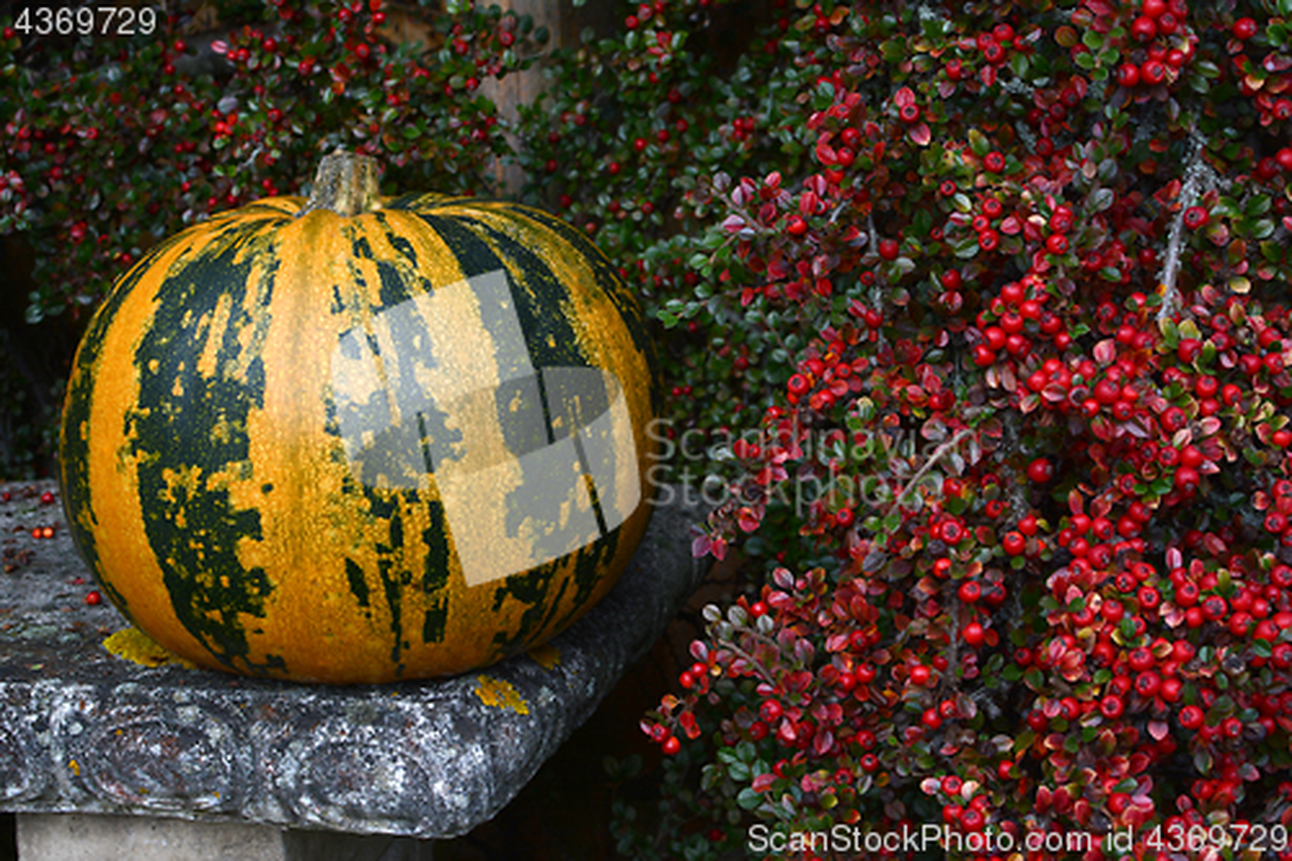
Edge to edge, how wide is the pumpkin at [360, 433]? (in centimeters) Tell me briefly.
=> Just about 23 cm.
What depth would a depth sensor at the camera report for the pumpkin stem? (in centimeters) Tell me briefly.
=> Roughly 58 cm.
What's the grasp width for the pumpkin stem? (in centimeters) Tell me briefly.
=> Maybe 3 cm.
